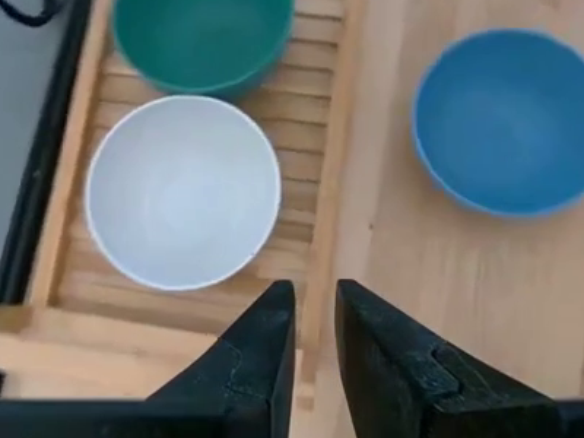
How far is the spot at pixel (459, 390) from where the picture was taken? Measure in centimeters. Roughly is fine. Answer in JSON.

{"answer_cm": 6}

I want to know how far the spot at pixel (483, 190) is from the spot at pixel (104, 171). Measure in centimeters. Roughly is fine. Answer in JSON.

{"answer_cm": 31}

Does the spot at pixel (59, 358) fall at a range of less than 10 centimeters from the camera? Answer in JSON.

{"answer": false}

